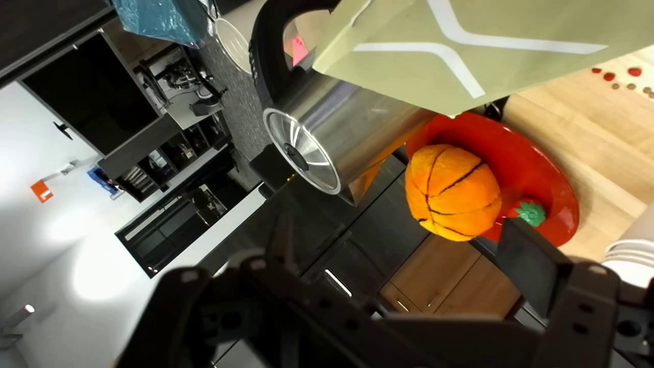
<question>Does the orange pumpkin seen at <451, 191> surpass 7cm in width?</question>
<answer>yes</answer>
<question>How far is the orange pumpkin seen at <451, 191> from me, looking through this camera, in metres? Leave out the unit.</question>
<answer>0.493</answer>
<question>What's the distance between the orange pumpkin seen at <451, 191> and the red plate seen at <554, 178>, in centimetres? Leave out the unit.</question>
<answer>11.9</answer>
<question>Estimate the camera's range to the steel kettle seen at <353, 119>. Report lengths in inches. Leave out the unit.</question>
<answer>14.3</answer>
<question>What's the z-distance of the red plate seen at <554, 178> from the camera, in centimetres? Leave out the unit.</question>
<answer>45.2</answer>
